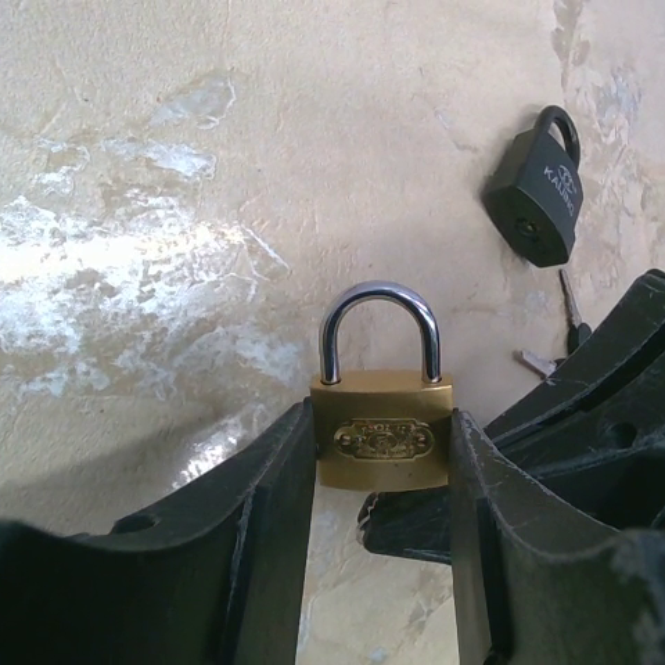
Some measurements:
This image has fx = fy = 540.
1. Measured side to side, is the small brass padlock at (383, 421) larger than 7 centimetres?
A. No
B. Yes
A.
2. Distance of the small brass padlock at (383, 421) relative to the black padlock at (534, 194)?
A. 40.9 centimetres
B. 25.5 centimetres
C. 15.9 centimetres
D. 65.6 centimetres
C.
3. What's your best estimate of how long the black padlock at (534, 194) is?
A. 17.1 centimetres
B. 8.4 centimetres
B.
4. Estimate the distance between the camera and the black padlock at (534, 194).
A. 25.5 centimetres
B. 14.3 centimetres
A.
